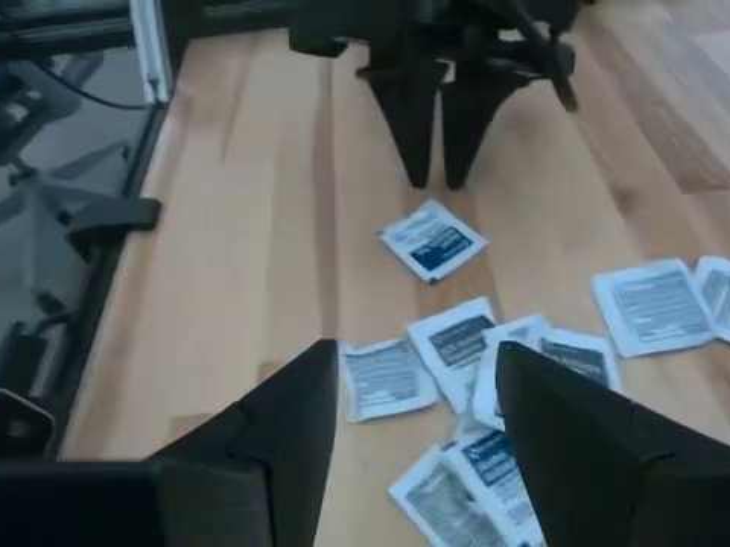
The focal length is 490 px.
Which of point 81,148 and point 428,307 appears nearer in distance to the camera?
point 428,307

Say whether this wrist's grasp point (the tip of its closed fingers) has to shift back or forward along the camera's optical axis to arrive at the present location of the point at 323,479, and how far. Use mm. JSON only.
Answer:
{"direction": "back", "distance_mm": 18}

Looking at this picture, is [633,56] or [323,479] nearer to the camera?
[323,479]

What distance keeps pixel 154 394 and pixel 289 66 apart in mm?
318

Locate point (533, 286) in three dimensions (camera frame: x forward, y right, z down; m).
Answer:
(0.275, 0.094, 0.007)

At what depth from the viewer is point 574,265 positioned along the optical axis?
0.922ft

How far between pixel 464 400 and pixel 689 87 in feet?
1.026

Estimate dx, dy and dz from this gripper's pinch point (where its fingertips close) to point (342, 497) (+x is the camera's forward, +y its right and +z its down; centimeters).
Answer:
(10.9, -2.2, 8.1)

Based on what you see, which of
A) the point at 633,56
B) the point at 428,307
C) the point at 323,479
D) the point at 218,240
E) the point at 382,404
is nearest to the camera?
the point at 323,479

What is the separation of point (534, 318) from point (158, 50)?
38.6 centimetres

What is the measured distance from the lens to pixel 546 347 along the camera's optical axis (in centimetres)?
23.6

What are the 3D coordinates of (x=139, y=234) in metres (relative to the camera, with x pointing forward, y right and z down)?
(0.334, -0.153, -0.026)

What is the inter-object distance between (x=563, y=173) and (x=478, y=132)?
0.219 feet

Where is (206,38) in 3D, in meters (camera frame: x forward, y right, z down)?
(0.499, -0.161, -0.237)

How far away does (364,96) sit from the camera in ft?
1.331

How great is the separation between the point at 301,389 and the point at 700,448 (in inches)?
2.19

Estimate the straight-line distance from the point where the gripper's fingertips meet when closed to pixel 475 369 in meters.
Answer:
0.144

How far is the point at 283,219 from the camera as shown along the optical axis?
0.329 meters

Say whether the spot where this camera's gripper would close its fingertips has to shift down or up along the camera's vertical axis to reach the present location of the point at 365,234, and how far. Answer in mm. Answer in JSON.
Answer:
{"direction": "up", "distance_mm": 44}

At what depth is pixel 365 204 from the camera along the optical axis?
32.9 centimetres

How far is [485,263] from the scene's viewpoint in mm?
289

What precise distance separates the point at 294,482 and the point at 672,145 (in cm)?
36.2

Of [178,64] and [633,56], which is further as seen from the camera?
[178,64]

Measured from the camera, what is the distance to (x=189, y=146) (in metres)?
0.390

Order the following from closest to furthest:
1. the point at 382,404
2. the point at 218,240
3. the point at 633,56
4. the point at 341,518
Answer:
the point at 341,518
the point at 382,404
the point at 218,240
the point at 633,56

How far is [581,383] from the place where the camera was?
82 millimetres

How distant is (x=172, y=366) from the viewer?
0.269m
